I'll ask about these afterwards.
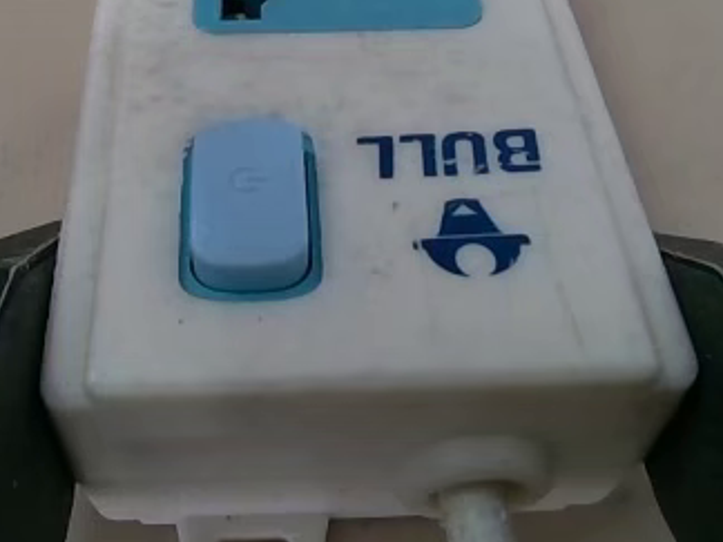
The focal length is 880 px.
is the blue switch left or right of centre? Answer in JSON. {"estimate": "left"}
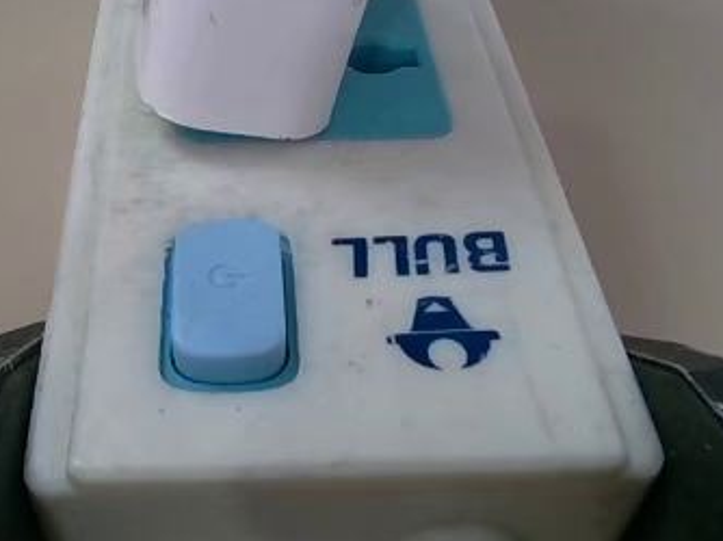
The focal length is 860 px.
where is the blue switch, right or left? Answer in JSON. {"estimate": "left"}
